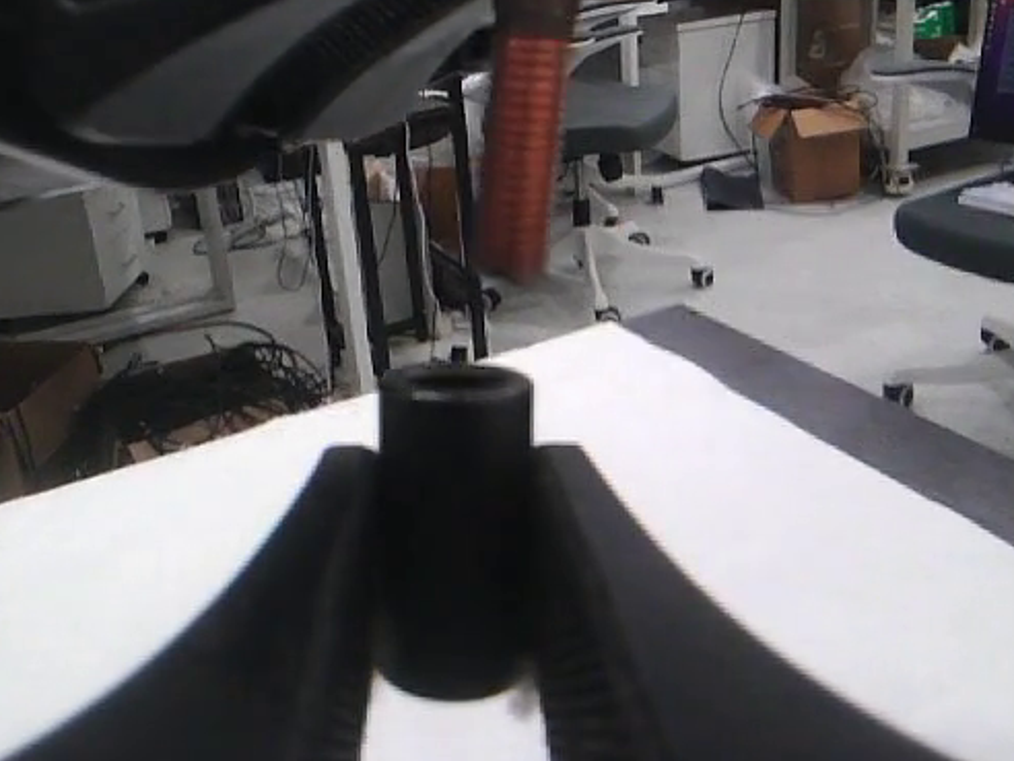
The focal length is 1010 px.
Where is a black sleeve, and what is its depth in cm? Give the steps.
Pixel: (454, 524)
Endpoints: (456, 364), (456, 700)
Size in the image = 700 − 364 = 336 px
Physical size ≈ 3.5 cm
Depth = focal length × physical size / size in the image = 1010 × 3.5 / 336 = 10.5 cm
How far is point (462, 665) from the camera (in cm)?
10.6
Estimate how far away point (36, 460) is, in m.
1.973
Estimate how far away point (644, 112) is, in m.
2.557
